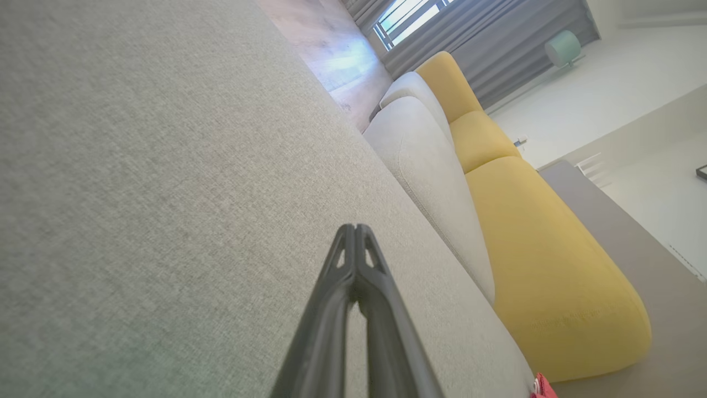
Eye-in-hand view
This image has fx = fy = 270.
1. How far would I have to move to get from the point at (598,287) to the point at (173,48) in a straight line?
A) 99.1 cm B) 52.8 cm
A
2. What's the spatial distance between the point at (545,139) and the point at (521,114)?
A) 52.7 cm B) 36.6 cm C) 75.8 cm
C
3. distance from camera to the point at (494,340)?
A) 66.3 cm B) 41.6 cm
B
4. Identify the one closer to the camera: the point at (274,345) or the point at (545,139).
A) the point at (545,139) B) the point at (274,345)
B
5. If I'm looking through this camera, how far away is the point at (598,287)?
A) 69.7 cm B) 19.7 cm C) 37.1 cm D) 10.5 cm
A
6. Please identify which of the point at (521,114) and the point at (524,224) is nearest the camera.
A) the point at (521,114) B) the point at (524,224)
B
7. For the log: distance between the point at (494,340) and the point at (524,224)?
A) 42.7 cm B) 77.4 cm
B
8. Depth to the point at (173,48), please.
A) 9.7 cm B) 18.4 cm
B
